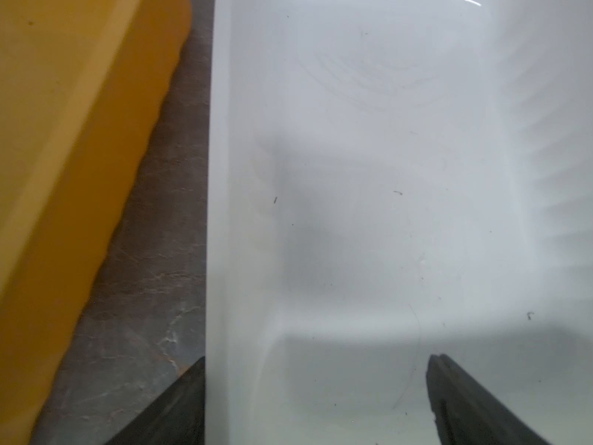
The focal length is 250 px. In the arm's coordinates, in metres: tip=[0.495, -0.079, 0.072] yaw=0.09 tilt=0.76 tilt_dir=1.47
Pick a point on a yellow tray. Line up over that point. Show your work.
Yellow tray: pixel (71, 63)
Going straight down, the gripper lands at: (305, 340)
Error right in the picture ≈ -0.163 m
Error up in the picture ≈ 0.169 m
Picture right, in the arm's axes = (cos(yaw), sin(yaw)) = (cos(0.09), sin(0.09)) = (0.996, 0.090)
Picture up, in the arm's axes = (-sin(yaw), cos(yaw)) = (-0.090, 0.996)
Move = error right · picture right + error up · picture up = -0.163 · (0.996, 0.090) + 0.169 · (-0.090, 0.996) = (-0.178, 0.154) m
Target = tip + move = (0.495, -0.079) + (-0.178, 0.154) = (0.317, 0.075) m
Length of the move = √((-0.178)² + 0.154²) = 0.235 m
Lined up before moving (within 0.02 m)? 0.235 ≥ 0.02, so no
